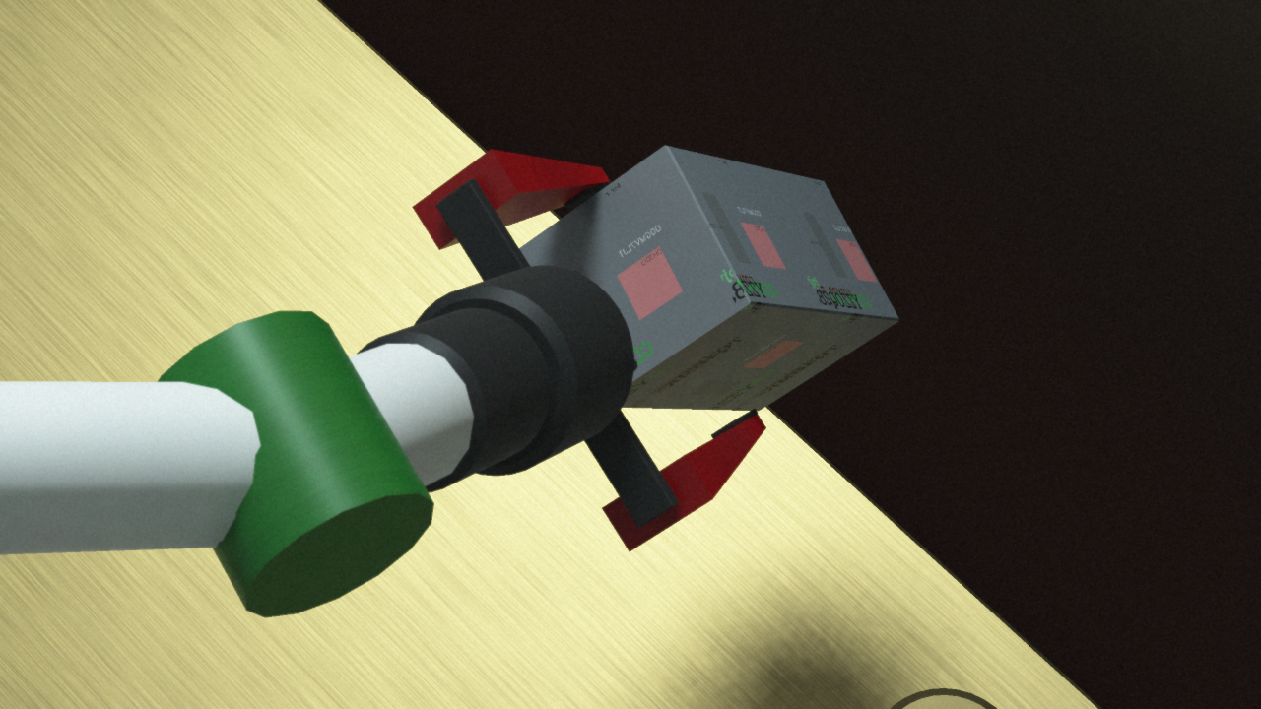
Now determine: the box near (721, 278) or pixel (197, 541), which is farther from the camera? box near (721, 278)
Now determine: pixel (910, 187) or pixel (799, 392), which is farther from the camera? pixel (799, 392)
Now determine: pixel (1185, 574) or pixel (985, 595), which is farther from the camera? pixel (985, 595)
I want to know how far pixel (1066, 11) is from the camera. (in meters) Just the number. 1.14
